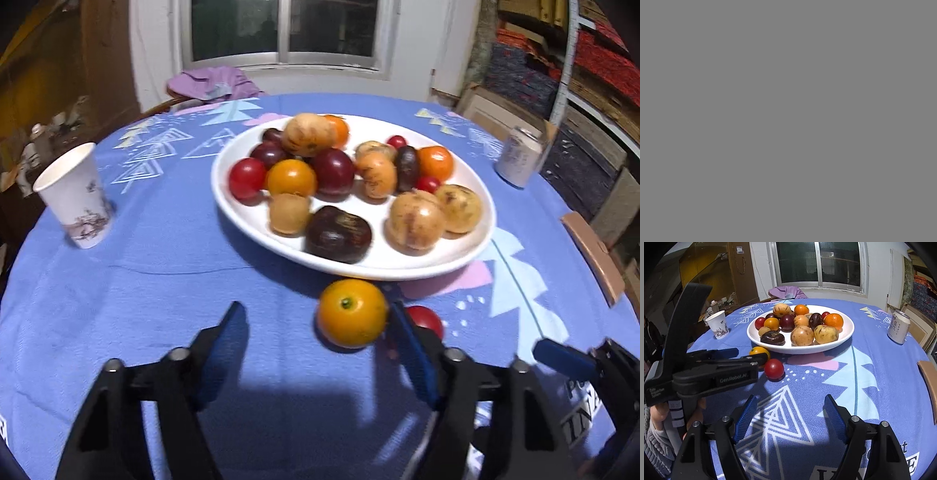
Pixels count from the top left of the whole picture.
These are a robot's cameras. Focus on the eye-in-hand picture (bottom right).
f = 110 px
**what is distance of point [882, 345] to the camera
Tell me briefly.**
The range from the camera to point [882, 345] is 0.210 m.

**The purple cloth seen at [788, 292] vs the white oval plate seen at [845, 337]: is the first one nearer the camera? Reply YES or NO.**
NO

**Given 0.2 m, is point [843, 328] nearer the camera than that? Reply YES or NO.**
NO

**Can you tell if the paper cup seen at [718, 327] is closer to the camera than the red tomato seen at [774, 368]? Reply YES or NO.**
NO

